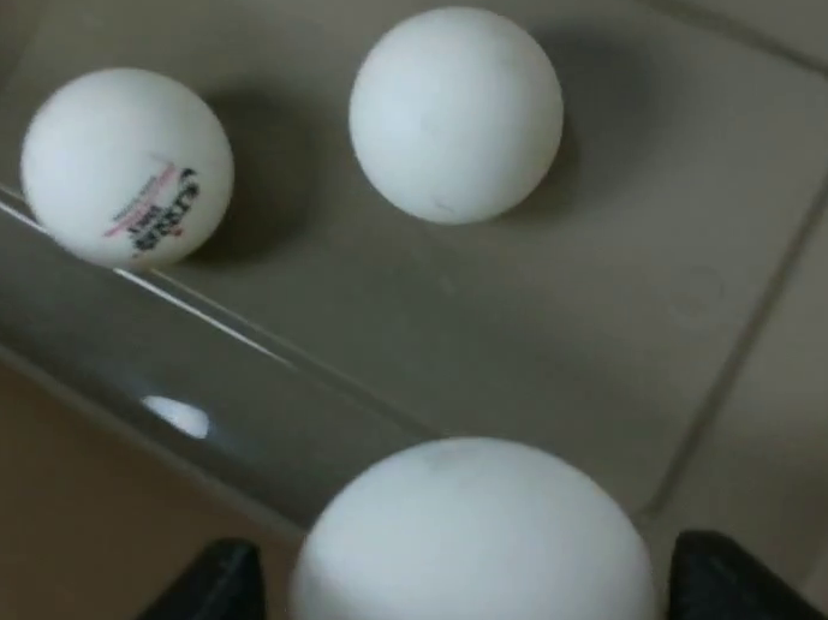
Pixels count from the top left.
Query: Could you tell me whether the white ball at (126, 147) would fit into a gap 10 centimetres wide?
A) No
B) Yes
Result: B)
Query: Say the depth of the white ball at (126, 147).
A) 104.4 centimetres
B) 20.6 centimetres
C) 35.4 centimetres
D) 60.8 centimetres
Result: B)
